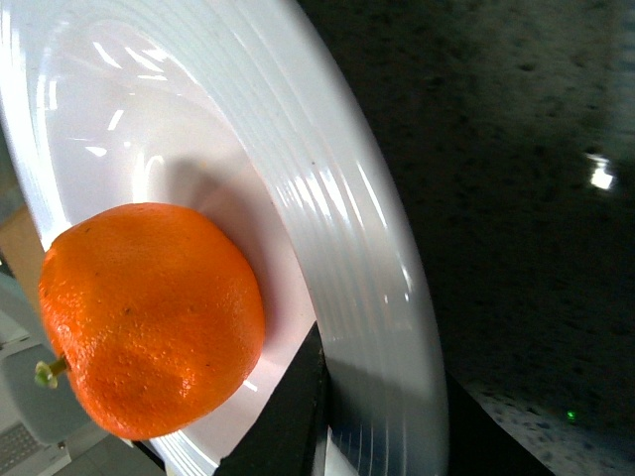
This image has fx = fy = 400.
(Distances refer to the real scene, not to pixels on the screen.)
the point at <522, 267>–the point at <501, 191> distance:
1.7 cm
estimated 3D distance, the orange near <150, 317> to the point at <130, 65>:
7.6 cm
camera-nearest of the point at <208, 155> and the point at <406, 142>:
The point at <406, 142>
the orange near <150, 317> depth estimate:
10.5 cm
closer: the point at <526, 128> or the point at <111, 165>:
The point at <526, 128>
estimated depth of the point at <501, 191>:
7.9 cm
